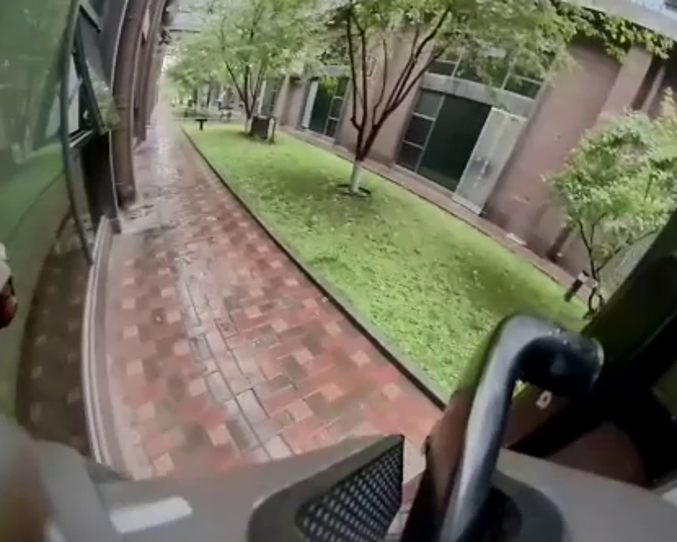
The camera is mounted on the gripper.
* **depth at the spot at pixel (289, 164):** 5.34 metres.
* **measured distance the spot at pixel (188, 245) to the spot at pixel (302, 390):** 1.86 metres.
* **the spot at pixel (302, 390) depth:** 1.27 metres.
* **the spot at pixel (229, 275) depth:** 2.06 metres.
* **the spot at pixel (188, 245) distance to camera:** 2.35 metres.
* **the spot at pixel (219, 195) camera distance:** 3.50 metres.
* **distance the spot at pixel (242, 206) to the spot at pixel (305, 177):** 1.79 metres.
